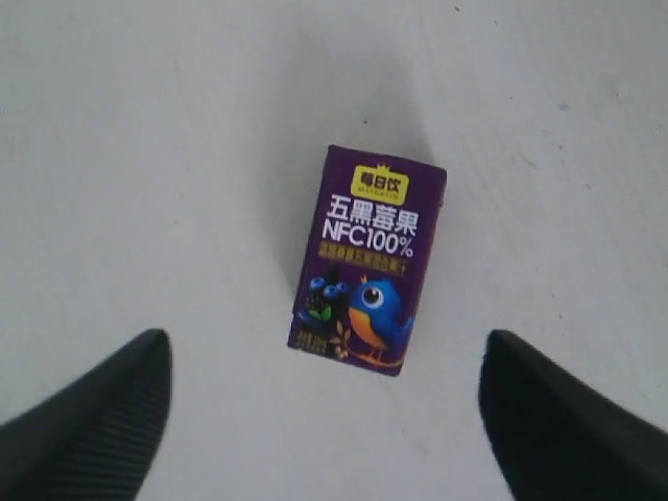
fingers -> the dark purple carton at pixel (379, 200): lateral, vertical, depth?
right: 21 mm; up: 8 mm; forward: 102 mm
